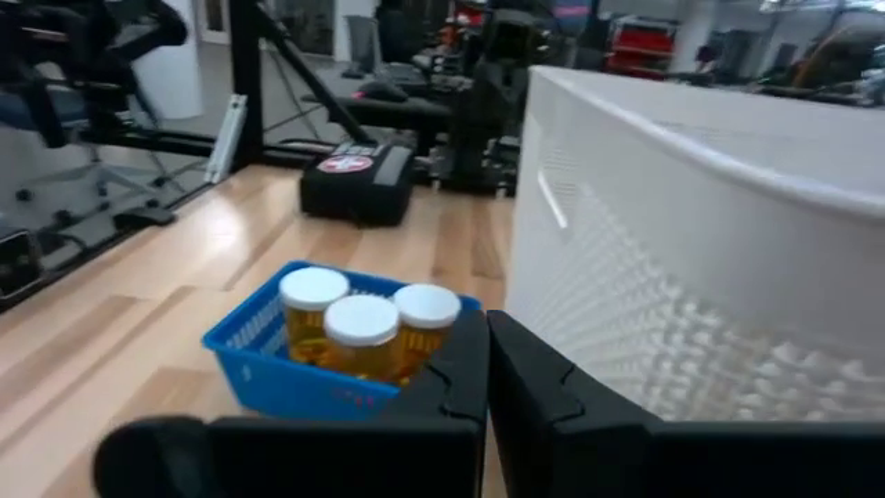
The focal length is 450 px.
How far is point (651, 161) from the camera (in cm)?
10.9
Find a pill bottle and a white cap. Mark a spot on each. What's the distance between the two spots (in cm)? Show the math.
Pill bottle: at (361, 316), depth ≈ 28.1 cm
White cap: at (314, 285), depth ≈ 30.9 cm
Difference in the image plane ≈ 4.1 cm
Depth difference = 30.9 - 28.1 = 2.8 cm
Distance = √(difference in the image plane² + depth difference²) = √(4.1² + 2.8²) = 5.0 cm
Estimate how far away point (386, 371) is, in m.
0.285
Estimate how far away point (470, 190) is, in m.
0.749
